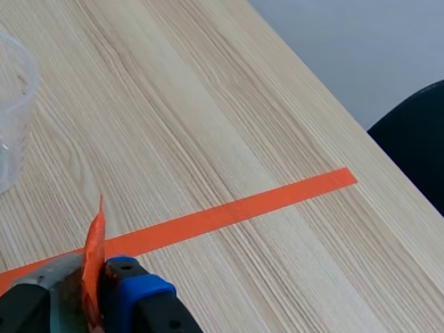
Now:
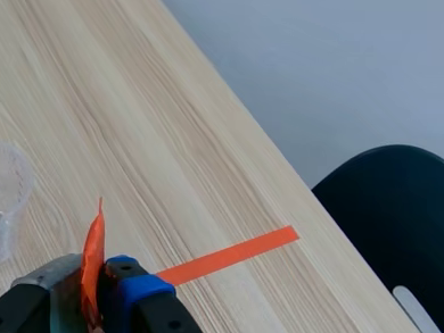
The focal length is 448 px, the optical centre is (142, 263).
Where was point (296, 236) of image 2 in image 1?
[354, 180]
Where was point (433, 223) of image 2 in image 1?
out of view
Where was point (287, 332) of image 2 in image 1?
[353, 287]
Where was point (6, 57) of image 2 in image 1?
out of view
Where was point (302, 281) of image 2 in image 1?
[365, 229]
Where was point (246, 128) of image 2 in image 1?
[287, 63]
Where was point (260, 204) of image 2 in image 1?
[309, 143]
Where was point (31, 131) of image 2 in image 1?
[37, 54]
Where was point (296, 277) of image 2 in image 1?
[358, 225]
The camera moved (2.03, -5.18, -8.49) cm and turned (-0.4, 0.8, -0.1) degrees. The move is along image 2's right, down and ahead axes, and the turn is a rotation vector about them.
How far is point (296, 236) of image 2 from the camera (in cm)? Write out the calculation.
Same point in image 1: (354, 180)
Lens distortion: small
Corrected for the turn = (354, 180) rotated by (0.4, -0.8, 0.1) degrees = (347, 178)
Disparity in y = 178 - 236 = -58 px
Pixels from centre = 178 - 263 = -85 px
Depth = (focal length * move down - pixels from centre * move ahead) / disparity = (448 * (-5.18) - (-85) * (-8.49)) / (-58) = (-2320.64 - 721.65) / (-58) = -3042.29 / (-58) = 52.5 cm
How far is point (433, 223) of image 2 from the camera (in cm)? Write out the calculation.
Same point in image 1: out of view, so can't triangulate
Estimated depth: about 53.2 cm
